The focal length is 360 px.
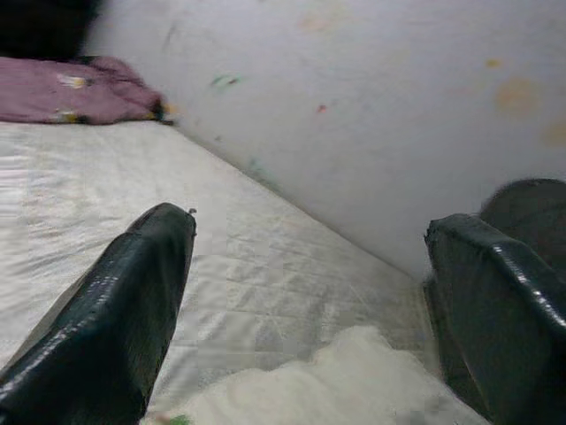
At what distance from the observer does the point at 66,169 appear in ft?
2.860

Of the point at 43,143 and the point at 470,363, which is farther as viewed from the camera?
the point at 43,143

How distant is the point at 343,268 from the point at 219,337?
1.992ft

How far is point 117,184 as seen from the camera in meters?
0.922

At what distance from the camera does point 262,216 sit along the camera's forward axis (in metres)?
1.208

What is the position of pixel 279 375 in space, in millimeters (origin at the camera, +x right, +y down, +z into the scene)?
(-5, 212, 457)

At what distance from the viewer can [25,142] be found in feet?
2.922

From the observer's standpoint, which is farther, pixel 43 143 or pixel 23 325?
pixel 43 143

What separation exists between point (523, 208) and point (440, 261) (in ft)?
3.520

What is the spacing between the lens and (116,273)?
64 millimetres

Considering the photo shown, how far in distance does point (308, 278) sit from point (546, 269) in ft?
3.087

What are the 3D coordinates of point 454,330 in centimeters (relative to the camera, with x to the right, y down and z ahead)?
(4.4, 3.1, 9.2)

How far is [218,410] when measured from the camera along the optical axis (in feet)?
1.246

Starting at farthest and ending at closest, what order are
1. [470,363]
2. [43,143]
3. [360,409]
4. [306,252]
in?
[306,252] → [43,143] → [360,409] → [470,363]

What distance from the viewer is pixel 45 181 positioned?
2.588ft

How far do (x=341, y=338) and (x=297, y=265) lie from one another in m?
0.395

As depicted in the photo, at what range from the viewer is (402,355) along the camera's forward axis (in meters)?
0.638

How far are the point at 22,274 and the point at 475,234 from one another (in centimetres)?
65.8

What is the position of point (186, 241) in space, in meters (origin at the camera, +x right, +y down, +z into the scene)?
(-0.025, 0.008, 0.091)

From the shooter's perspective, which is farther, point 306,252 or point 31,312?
point 306,252

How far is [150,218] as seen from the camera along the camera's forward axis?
0.082 m

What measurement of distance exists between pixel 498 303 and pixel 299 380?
16.91 inches

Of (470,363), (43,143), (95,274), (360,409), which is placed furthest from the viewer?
(43,143)
